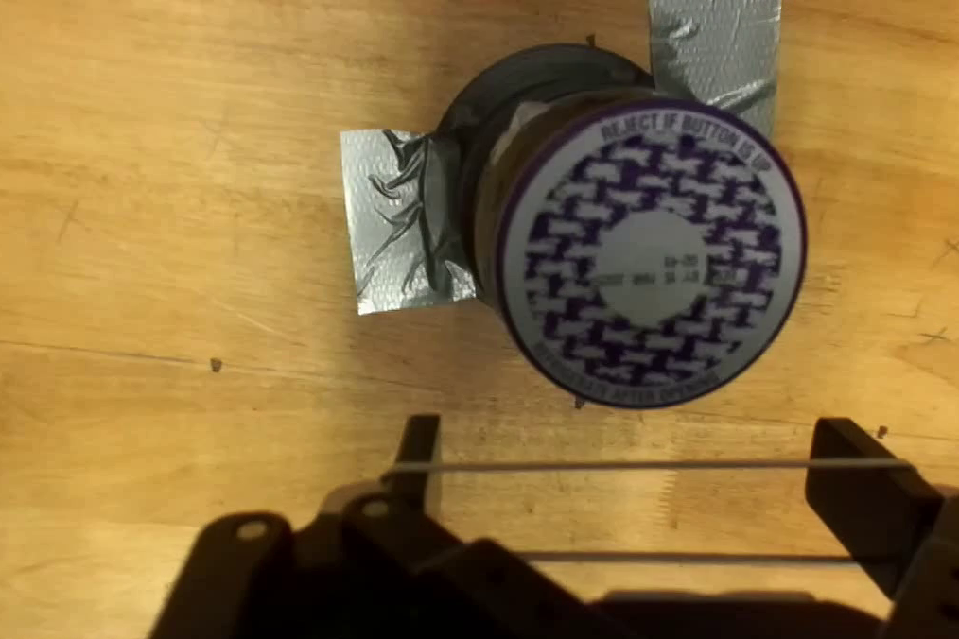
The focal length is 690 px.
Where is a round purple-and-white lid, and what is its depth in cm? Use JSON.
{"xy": [651, 266], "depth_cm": 14.2}
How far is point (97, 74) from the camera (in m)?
0.249
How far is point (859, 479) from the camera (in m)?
0.139
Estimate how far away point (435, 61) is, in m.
0.254
